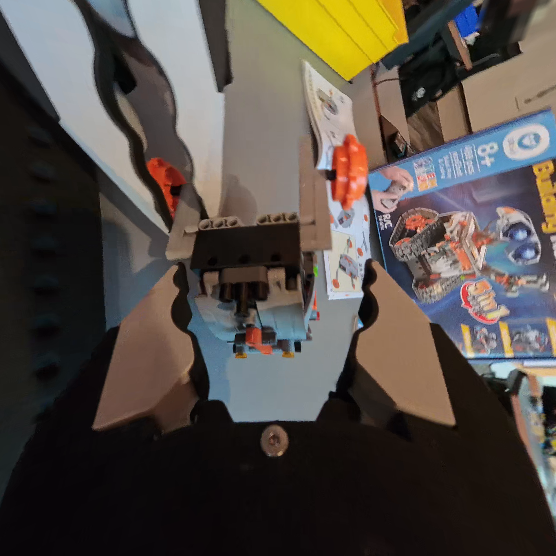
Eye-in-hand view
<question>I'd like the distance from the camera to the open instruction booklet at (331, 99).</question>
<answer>390 millimetres</answer>
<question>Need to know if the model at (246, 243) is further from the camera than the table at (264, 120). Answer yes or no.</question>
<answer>No</answer>
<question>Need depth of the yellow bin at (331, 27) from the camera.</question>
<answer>343 millimetres</answer>
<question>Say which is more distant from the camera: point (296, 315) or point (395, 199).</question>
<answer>Point (395, 199)</answer>
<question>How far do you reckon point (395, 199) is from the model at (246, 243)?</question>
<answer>344 millimetres</answer>
